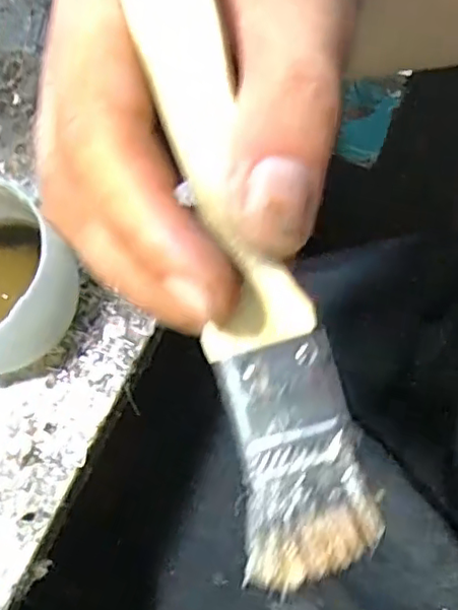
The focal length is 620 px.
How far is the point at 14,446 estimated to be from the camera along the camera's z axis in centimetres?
32.9

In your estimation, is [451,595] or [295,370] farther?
[451,595]

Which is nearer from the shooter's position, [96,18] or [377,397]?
[96,18]

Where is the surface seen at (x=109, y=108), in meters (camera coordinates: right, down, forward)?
(-0.024, -0.040, 0.124)

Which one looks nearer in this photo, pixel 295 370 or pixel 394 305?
pixel 295 370

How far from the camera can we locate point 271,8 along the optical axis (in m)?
0.142

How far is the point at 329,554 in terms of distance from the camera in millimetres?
125

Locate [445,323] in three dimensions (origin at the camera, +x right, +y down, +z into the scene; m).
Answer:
(0.153, 0.013, 0.439)

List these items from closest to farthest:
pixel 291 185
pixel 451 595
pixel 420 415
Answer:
pixel 291 185, pixel 451 595, pixel 420 415

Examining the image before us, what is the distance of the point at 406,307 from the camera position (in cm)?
44.7

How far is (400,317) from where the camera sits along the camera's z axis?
44.5cm

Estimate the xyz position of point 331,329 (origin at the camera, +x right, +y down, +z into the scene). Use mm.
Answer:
(73, 17, 447)

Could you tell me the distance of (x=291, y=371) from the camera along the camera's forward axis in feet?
0.428

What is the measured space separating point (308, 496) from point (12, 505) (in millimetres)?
236

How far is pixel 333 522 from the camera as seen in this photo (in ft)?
0.417

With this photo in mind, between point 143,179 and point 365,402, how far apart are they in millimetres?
345

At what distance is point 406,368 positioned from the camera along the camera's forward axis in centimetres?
43.5

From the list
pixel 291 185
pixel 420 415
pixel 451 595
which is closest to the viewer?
pixel 291 185

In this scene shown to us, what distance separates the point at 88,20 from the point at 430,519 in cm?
35.7

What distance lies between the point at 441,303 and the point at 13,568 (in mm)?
314

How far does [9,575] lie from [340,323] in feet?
0.844

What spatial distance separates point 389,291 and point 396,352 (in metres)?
0.045

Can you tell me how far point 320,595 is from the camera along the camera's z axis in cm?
44.8
